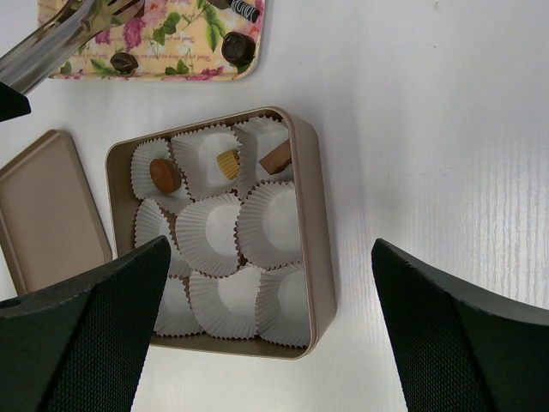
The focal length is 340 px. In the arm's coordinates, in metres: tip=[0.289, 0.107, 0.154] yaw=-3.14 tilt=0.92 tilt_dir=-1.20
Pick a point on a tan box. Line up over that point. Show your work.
Tan box: pixel (313, 257)
Where the gripper would land: (344, 222)
Offset right in the image ~ -0.012 m
Offset up in the image ~ -0.024 m
Image right, in the arm's axes = (cos(yaw), sin(yaw)) = (cos(-3.14), sin(-3.14)) = (-1.000, -0.002)
Image up, in the arm's axes = (-sin(yaw), cos(yaw)) = (0.002, -1.000)
Move = offset right * image right + offset up * image up = -0.012 * (-1.000, -0.002) + (-0.024) * (0.002, -1.000) = (0.012, 0.024) m
Goal = tip + move = (0.289, 0.107) + (0.012, 0.024) = (0.301, 0.131) m
Length of the move = sqrt(0.012**2 + 0.024**2) = 0.027 m
Already lined up (within 0.02 m)? 0.027 >= 0.02, so no
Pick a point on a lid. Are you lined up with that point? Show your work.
Lid: pixel (43, 215)
Where the gripper would land: (344, 222)
Offset right in the image ~ -0.394 m
Offset up in the image ~ -0.007 m (measured parallel to the ground, though from here the point appears above the landing spot)
Image right, in the arm's axes = (cos(yaw), sin(yaw)) = (cos(-3.14), sin(-3.14)) = (-1.000, -0.002)
Image up, in the arm's axes = (-sin(yaw), cos(yaw)) = (0.002, -1.000)
Move = offset right * image right + offset up * image up = -0.394 * (-1.000, -0.002) + (-0.007) * (0.002, -1.000) = (0.394, 0.008) m
Goal = tip + move = (0.289, 0.107) + (0.394, 0.008) = (0.683, 0.115) m
Length of the move = sqrt(0.394**2 + 0.008**2) = 0.394 m
Lined up (within 0.02 m)? 0.394 >= 0.02, so no
